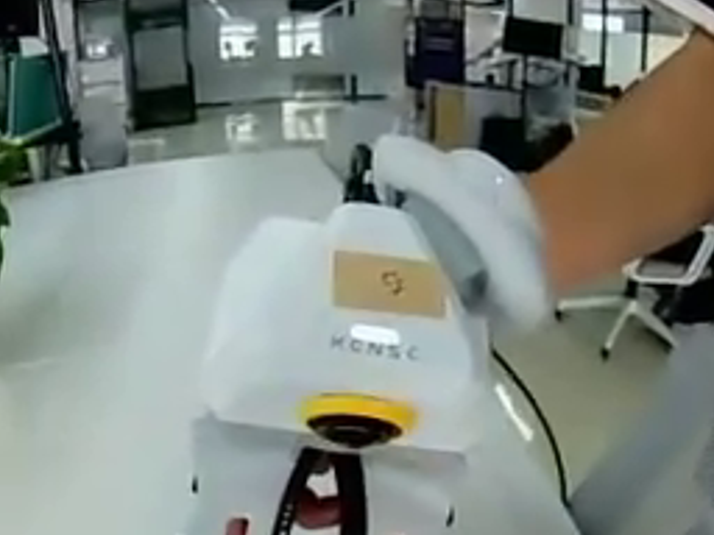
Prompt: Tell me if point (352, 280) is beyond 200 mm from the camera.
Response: No.

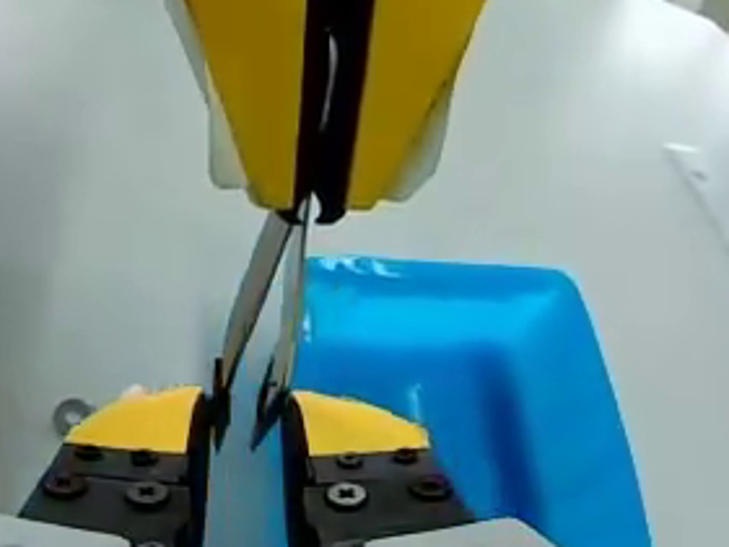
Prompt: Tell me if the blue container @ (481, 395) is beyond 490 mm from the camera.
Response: No.

